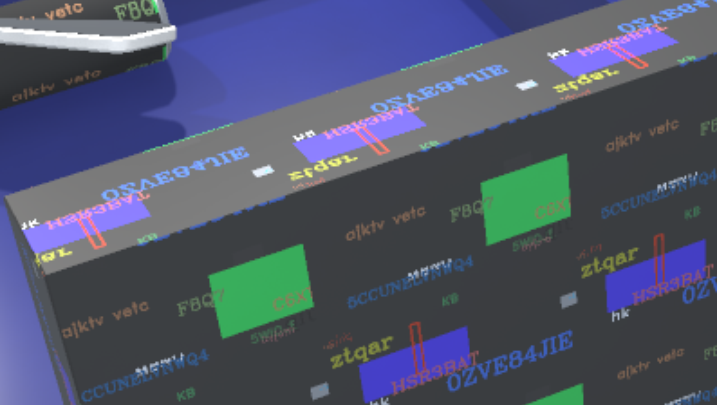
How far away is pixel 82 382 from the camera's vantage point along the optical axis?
50.1 cm

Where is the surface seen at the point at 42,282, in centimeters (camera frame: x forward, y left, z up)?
(49.1, 9.9, -2.5)

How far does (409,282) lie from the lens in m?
0.54

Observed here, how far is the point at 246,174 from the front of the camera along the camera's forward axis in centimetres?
51.8

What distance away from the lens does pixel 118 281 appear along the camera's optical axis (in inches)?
19.32

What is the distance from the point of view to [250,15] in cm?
92.9

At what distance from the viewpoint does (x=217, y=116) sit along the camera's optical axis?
2.798 ft

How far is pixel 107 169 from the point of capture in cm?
53.5

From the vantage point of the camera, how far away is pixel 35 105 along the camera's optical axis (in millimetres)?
871

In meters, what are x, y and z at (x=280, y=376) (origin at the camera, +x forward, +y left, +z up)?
(0.532, 0.026, -0.059)

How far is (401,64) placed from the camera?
0.88m
